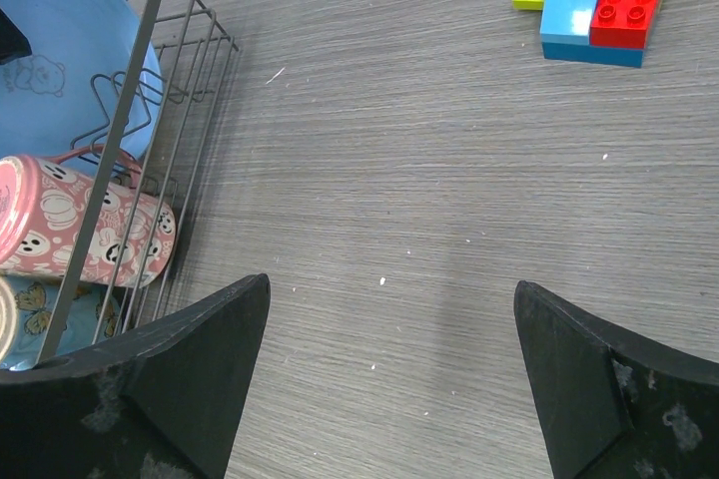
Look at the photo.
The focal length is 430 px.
To be level with the pink mug, the gripper must still advance 0.13 metres.
The gap from the gripper tips to the plate seen at <37, 109> is around 0.39 metres.
In the left-right direction, the pink mug is displaced from the claw by 0.25 metres left.
